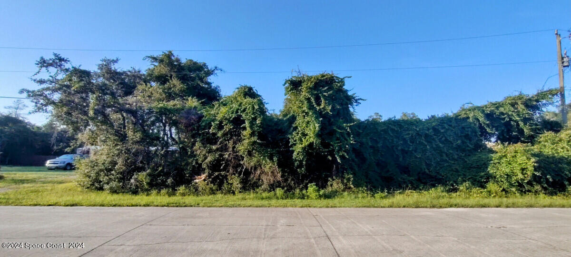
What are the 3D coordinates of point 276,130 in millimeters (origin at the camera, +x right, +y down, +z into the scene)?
(-425, 98, 13039)

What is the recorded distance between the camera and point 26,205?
922 cm

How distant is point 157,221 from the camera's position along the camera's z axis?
23.0 feet

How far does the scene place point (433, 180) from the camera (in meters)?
13.5

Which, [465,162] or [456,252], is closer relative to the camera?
[456,252]

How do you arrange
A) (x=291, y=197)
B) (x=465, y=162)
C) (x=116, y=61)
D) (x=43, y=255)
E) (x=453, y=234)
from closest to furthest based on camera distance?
(x=43, y=255) → (x=453, y=234) → (x=291, y=197) → (x=465, y=162) → (x=116, y=61)

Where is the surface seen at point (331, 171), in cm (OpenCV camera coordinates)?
(215, 197, 1320)

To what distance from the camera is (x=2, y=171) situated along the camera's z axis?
72.0ft

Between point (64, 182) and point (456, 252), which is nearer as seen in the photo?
point (456, 252)

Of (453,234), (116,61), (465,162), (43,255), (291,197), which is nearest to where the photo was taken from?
(43,255)

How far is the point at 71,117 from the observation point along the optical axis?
1353 centimetres

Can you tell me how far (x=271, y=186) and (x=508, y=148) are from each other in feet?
34.7

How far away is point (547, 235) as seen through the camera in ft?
19.2

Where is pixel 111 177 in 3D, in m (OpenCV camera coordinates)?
(-7.75, 2.17, 12.69)

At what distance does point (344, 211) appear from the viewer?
859cm

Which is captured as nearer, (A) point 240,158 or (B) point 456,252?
(B) point 456,252

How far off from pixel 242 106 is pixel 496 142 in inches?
518

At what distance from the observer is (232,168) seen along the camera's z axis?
12852mm

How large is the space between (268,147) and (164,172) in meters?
4.95

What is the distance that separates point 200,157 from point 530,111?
56.0 feet

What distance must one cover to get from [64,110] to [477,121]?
20164 millimetres

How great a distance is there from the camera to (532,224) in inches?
270

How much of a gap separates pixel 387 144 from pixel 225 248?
10.7 meters
